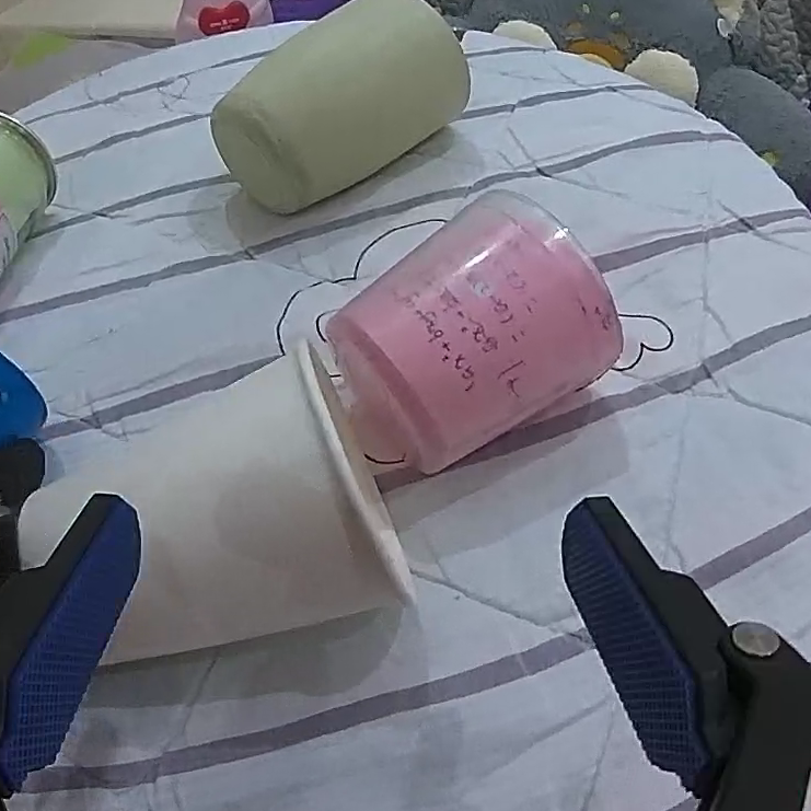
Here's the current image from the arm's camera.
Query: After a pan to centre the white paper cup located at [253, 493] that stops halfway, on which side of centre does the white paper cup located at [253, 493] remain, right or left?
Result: Left
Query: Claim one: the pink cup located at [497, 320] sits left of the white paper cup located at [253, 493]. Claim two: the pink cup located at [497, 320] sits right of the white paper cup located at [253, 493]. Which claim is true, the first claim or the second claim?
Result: The second claim
